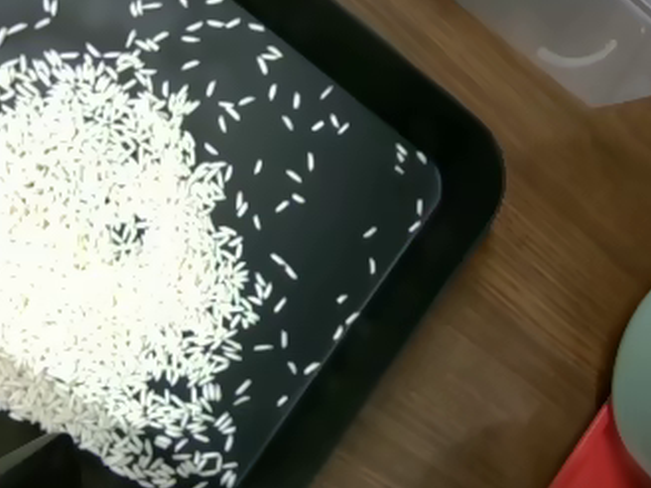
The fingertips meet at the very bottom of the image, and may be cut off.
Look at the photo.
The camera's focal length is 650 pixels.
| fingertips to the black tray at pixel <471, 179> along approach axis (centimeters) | 15.8 |
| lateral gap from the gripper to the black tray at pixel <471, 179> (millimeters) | 27 right |
